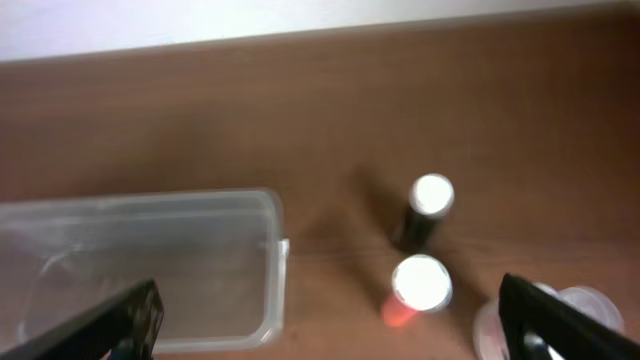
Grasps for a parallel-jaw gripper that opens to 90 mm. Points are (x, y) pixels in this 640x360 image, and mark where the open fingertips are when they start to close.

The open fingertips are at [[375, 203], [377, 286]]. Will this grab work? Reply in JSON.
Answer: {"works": false, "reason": "finger_hits_object"}

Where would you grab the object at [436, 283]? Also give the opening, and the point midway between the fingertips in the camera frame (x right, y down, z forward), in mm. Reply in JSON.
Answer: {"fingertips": [[381, 267], [446, 320]], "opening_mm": 56, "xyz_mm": [70, 83, 237]}

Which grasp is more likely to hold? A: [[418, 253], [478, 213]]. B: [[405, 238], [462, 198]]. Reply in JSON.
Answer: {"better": "B", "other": "slips"}

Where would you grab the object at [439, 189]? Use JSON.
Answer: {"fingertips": [[397, 196], [454, 221]]}

